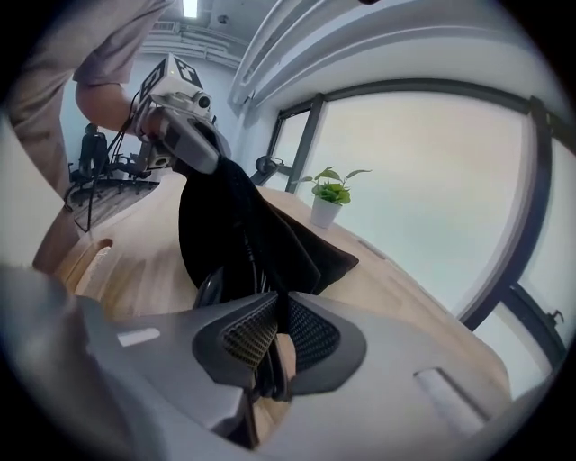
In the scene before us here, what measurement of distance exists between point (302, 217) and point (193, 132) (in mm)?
457

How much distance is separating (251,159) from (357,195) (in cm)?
173.4

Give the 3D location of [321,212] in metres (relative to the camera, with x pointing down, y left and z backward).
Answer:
(-0.049, -0.125, -0.463)

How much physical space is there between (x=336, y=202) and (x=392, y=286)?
300 mm

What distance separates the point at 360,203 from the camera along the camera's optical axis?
33.80 inches

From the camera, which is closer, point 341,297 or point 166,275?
point 166,275

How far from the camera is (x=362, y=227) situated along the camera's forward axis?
0.843 m

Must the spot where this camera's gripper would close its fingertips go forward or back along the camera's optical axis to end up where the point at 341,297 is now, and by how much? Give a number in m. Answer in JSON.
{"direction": "forward", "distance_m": 0.092}

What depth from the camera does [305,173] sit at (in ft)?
4.497

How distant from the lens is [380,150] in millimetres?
717

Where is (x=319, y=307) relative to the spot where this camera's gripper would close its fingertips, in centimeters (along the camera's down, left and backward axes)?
(-0.1, -2.9, 2.7)

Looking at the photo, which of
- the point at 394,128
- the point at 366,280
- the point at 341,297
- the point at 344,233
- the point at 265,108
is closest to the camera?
the point at 341,297

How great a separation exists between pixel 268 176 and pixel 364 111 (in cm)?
92.6

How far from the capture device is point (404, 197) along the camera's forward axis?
24.10 inches

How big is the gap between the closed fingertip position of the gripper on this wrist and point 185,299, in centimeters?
11.1

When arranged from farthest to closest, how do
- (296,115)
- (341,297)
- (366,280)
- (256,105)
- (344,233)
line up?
(256,105) → (296,115) → (344,233) → (366,280) → (341,297)

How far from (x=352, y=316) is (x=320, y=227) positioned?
0.437m

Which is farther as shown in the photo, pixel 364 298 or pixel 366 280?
pixel 366 280

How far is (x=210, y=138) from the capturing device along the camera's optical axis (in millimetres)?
148

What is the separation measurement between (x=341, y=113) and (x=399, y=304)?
1.405 meters

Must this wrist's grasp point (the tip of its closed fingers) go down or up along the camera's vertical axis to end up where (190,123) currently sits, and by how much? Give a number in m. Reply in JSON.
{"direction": "up", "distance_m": 0.172}

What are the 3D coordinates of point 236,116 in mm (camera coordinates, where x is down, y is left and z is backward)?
(-2150, 963, -2135)

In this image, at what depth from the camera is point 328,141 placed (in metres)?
1.108

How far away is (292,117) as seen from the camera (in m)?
1.558

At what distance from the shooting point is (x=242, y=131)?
227.7 centimetres

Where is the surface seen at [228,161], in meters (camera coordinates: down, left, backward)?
(-0.071, 0.063, -0.133)

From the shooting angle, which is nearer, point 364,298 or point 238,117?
point 364,298
